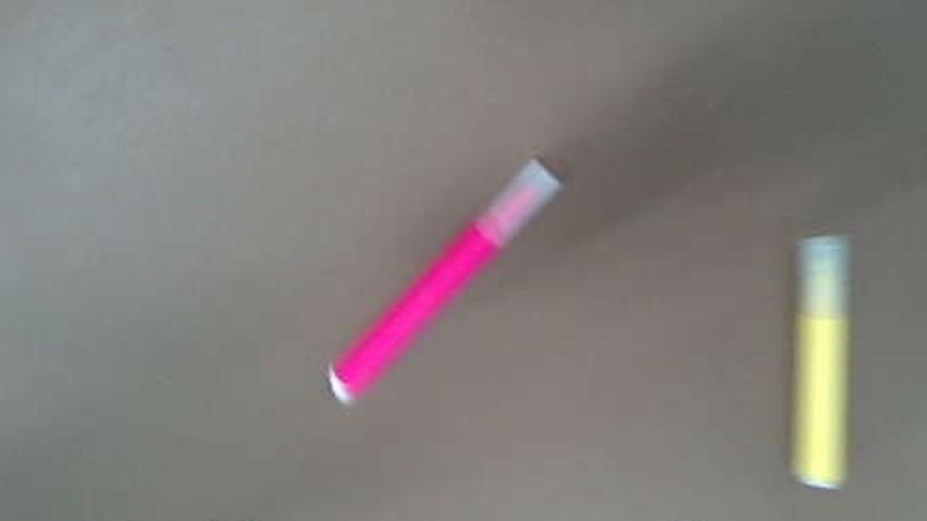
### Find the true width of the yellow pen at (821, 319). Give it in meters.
around 0.025 m

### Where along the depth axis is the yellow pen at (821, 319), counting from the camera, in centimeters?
around 32.9 cm

